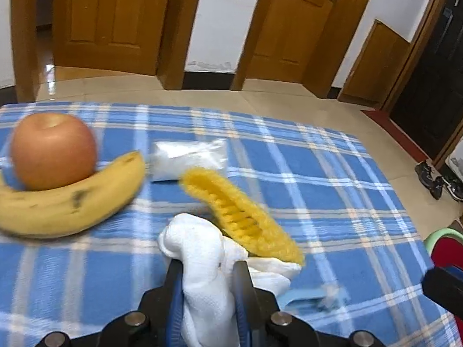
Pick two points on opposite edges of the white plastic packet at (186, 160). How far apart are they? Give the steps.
True span: about 6.9 cm
Endpoints: (150, 161), (227, 159)
Span in the image = sqrt((227 - 150)^2 + (161 - 159)^2) = 77 px
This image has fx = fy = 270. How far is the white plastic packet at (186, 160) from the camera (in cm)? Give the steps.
Distance from the camera = focal length * true span / span in the image = 270 * 6.9 / 77 = 24.2 cm
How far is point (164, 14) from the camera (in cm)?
130.5
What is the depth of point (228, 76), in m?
1.602
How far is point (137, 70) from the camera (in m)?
1.572
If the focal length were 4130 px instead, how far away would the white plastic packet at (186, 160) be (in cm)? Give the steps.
Distance from the camera = focal length * true span / span in the image = 4130 * 6.9 / 77 = 370.1 cm
